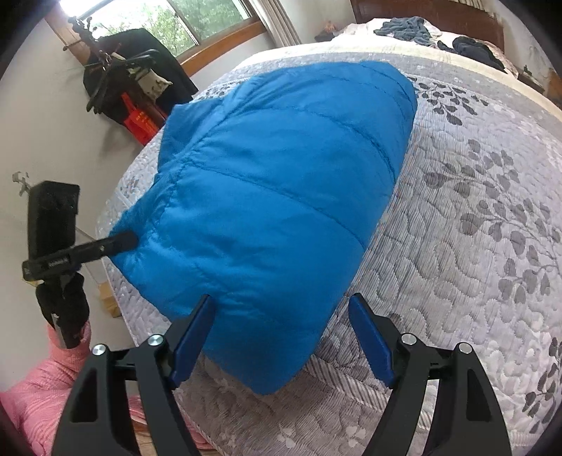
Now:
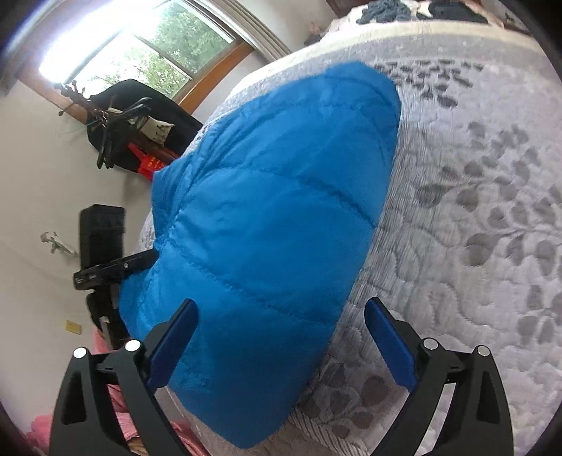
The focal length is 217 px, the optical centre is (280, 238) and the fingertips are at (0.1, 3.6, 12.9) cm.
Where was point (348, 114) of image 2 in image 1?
[383, 96]
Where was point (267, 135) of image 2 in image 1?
[318, 93]
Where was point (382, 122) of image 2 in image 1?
[405, 110]
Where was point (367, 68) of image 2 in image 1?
[395, 70]
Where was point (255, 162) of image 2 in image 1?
[309, 108]
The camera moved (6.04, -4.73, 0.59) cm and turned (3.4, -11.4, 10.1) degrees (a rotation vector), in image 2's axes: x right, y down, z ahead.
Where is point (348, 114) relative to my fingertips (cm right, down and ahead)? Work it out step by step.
Match in image 1: (383, 96)
Lens distortion: too large to triangulate
Depth by eye ≈ 12.7 cm
Right of the camera ≈ 4.7 cm
Down from the camera ≈ -8.6 cm
Offset = (right, down, depth) - fingertips = (4.7, -8.6, 12.7) - (0.1, 3.6, 12.9) = (4.6, -12.2, -0.2) cm
Between the fingers? no
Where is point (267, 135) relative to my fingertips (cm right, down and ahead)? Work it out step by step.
Match in image 1: (318, 93)
Lens distortion: too large to triangulate
Depth by eye ≈ 13.5 cm
Right of the camera ≈ -0.9 cm
Down from the camera ≈ -6.9 cm
Offset = (right, down, depth) - fingertips = (-0.9, -6.9, 13.5) - (0.1, 3.6, 12.9) = (-1.0, -10.5, 0.6) cm
Between the fingers? no
